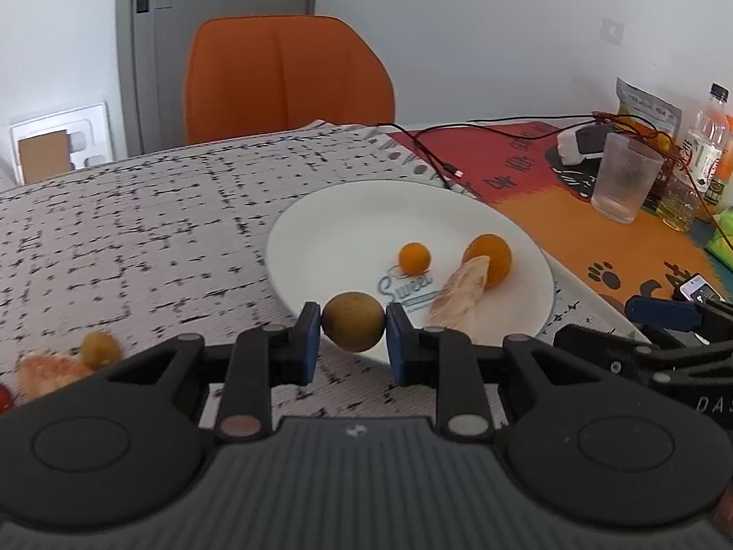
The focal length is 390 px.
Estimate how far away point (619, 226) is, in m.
0.420
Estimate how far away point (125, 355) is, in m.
0.204
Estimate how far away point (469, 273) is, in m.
0.247
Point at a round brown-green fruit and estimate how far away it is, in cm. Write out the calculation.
Pixel: (352, 321)
Edge pixels: (353, 291), (353, 352)
Size in the image = 352 − 291 = 61 px
Actual size ≈ 2.3 cm
Depth = focal length × actual size ÷ size in the image = 390 × 2.3 ÷ 61 = 14.7 cm
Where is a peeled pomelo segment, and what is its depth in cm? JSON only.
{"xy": [458, 293], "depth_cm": 23.9}
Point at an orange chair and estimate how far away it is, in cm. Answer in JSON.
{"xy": [286, 75], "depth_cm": 77.8}
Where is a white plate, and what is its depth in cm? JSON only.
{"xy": [317, 232], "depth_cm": 30.1}
